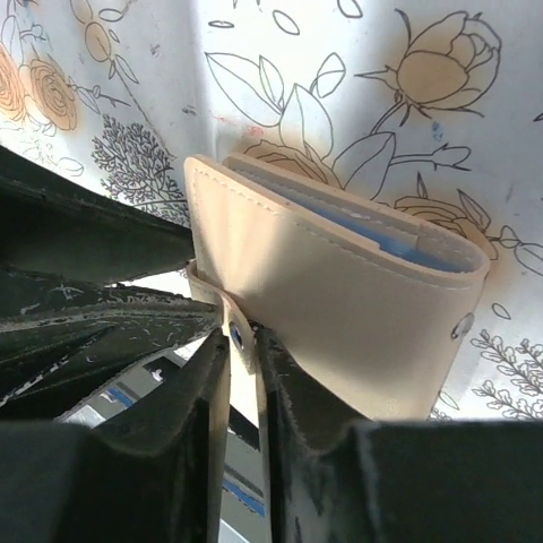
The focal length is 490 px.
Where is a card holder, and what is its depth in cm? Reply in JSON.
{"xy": [338, 270], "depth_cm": 11.5}
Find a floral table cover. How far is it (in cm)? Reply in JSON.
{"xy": [515, 119], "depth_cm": 8.6}
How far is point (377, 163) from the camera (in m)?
0.11
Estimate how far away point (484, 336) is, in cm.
11.5
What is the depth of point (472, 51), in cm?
8.4
